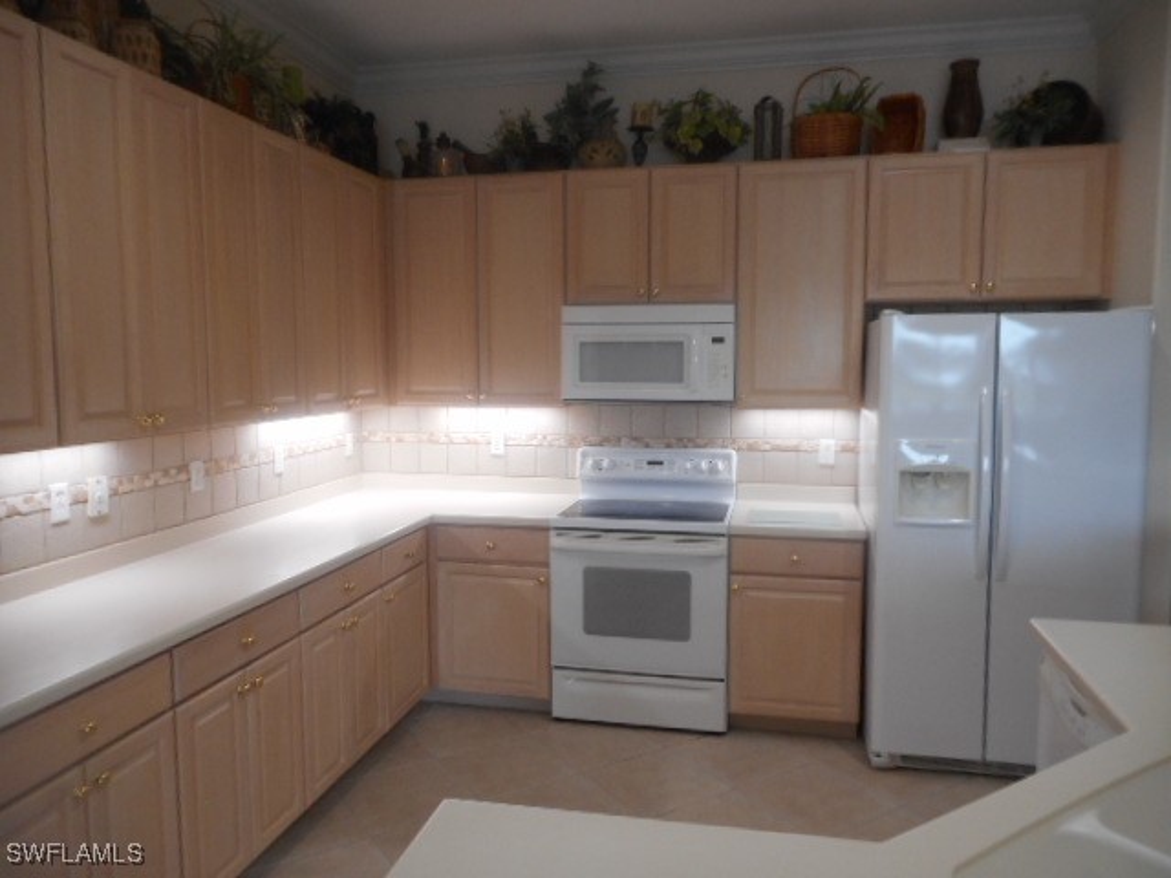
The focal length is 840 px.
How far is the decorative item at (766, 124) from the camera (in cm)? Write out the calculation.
Edges: (768, 95), (767, 160)
Physical size ≈ 29.1 cm
Apparent size = sqrt((768 - 767)^2 + (160 - 95)^2) = 65 px
Distance = focal length * physical size / apparent size = 840 * 29.1 / 65 = 376.1 cm
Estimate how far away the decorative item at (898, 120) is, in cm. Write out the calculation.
Edges: (898, 94), (898, 154)
Physical size ≈ 26.0 cm
Apparent size = 154 - 94 = 60 px
Distance = focal length * physical size / apparent size = 840 * 26.0 / 60 = 364.0 cm
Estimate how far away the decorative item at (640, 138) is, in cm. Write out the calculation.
Edges: (644, 101), (638, 167)
Physical size ≈ 30.1 cm
Apparent size = sqrt((644 - 638)^2 + (167 - 101)^2) = 66 px
Distance = focal length * physical size / apparent size = 840 * 30.1 / 66 = 383.1 cm
